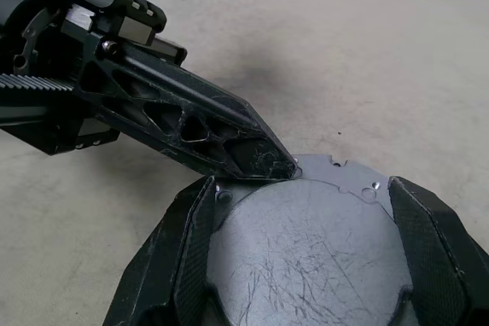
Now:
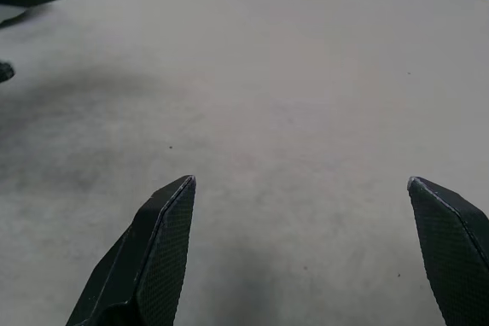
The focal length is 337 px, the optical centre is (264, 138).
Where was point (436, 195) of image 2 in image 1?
on the gripper
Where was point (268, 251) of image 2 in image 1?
hidden
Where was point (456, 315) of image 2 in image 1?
on the gripper
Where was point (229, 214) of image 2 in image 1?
hidden
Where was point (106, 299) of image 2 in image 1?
on the gripper
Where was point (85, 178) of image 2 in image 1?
hidden
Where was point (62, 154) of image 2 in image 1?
hidden
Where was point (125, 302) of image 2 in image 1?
on the gripper
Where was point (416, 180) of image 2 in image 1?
on the gripper
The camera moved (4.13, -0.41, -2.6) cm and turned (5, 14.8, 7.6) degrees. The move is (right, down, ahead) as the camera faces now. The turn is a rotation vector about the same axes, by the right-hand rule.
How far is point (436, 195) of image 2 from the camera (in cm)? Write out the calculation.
Same point in image 1: it moves with the camera, so can't triangulate
Depth by eye: about 8.7 cm
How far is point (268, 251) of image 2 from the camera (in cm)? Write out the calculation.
Same point in image 1: hidden, so can't triangulate
Depth by eye: about 14.9 cm
